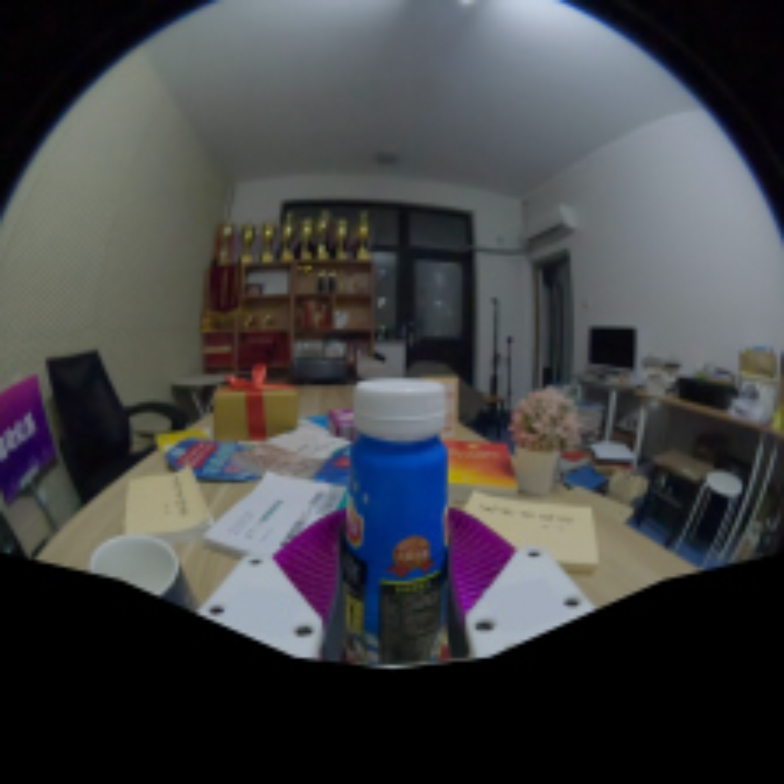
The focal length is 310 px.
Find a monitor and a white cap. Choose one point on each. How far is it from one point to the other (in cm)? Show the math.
Monitor: pixel (614, 351), depth ≈ 209.5 cm
White cap: pixel (400, 411), depth ≈ 9.4 cm
Offset across the image ≈ 191.1 cm
Depth offset = 209.5 - 9.4 = 200.1 cm
Total distance = √(offset across the image² + depth offset²) = √(191.1² + 200.1²) = 276.7 cm
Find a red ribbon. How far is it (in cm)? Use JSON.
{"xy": [257, 407], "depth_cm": 64.5}
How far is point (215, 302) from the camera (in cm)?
272.5
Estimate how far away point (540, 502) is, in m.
0.412
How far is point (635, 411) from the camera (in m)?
1.930
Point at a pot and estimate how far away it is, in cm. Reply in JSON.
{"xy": [537, 470], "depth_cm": 43.1}
